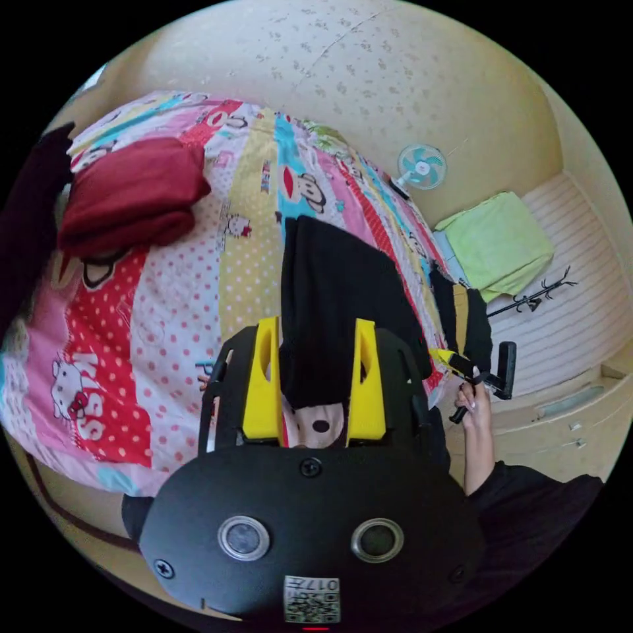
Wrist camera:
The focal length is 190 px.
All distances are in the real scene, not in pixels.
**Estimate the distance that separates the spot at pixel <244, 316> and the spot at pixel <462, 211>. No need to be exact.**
241 cm.

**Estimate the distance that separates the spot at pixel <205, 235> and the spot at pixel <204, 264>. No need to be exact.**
6 cm.

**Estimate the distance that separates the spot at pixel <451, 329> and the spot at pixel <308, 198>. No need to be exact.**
67 cm.

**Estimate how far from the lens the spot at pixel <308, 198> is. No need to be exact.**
43 cm.

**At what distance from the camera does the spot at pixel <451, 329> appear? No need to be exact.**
62 cm.

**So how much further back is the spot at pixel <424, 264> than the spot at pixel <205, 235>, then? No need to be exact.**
50 cm.

